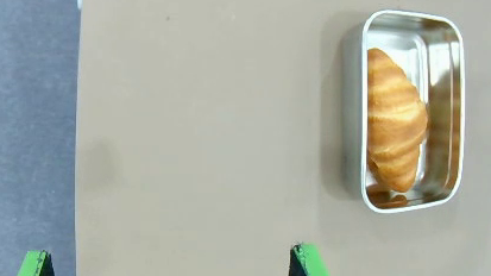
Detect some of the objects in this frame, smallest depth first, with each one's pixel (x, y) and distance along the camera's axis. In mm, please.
1. golden brown croissant: [397, 115]; 369 mm
2. silver metal tray: [428, 48]; 408 mm

